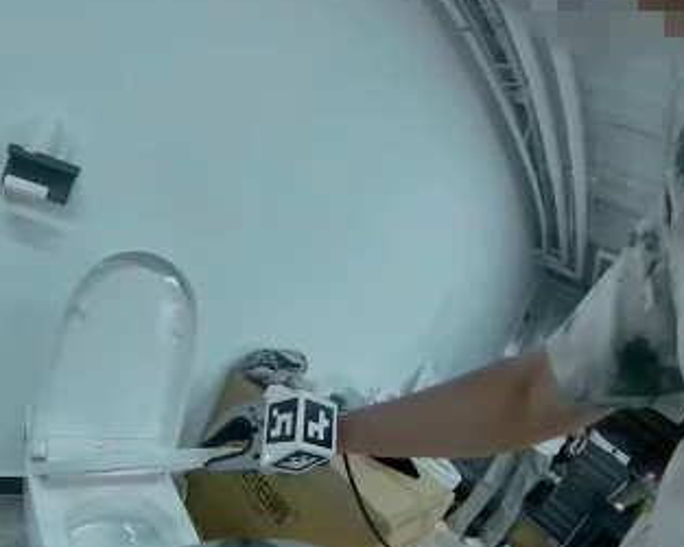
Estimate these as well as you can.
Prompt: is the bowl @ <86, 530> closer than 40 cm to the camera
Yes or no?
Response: No.

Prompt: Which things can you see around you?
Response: A toilet, a toilet roll holder, cardboard boxes, a person's arm, a cube with black-and-white markers, a wall and ceiling pipes

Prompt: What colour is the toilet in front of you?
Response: White

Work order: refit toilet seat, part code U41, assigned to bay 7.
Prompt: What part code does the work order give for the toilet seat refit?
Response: The part code given is U41.

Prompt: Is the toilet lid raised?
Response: Yes, it is up.

